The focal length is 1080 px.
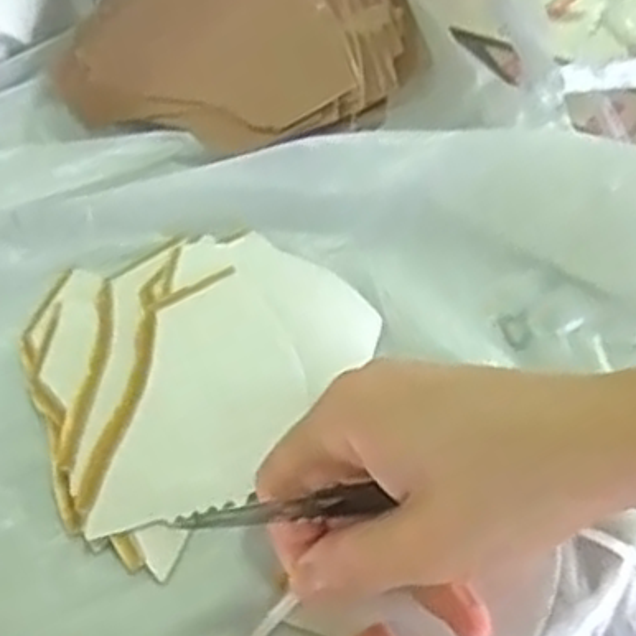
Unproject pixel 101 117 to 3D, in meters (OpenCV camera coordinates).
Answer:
(-0.085, -0.078, 0.424)

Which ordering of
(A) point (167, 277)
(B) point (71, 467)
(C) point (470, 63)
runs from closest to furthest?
(B) point (71, 467) → (A) point (167, 277) → (C) point (470, 63)

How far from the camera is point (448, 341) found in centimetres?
39.3

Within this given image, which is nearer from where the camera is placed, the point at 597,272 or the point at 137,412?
the point at 137,412

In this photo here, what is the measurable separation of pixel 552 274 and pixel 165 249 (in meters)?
0.141

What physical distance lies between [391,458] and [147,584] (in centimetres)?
9.5

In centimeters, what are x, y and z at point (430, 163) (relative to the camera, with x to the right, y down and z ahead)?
(4.0, -5.6, 40.9)

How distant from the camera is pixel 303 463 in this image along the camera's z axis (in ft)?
1.060

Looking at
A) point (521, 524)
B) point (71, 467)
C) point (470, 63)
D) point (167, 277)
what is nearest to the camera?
point (521, 524)

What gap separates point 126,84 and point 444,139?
12.3 cm

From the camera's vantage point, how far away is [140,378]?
14.51 inches

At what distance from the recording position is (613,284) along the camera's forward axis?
1.321 ft

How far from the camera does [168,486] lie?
35.2 centimetres

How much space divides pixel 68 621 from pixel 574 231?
0.741 ft

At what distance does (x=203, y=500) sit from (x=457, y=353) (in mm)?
105

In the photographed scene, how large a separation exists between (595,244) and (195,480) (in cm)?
16.9

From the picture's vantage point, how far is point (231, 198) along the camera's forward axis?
405mm

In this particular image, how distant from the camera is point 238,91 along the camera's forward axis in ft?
1.371

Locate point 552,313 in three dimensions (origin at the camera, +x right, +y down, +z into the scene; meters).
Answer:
(0.083, -0.001, 0.402)

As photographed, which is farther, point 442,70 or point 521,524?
point 442,70

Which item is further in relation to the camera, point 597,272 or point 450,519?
point 597,272

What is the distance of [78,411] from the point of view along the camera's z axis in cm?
36.3

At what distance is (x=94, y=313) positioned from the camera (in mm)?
384
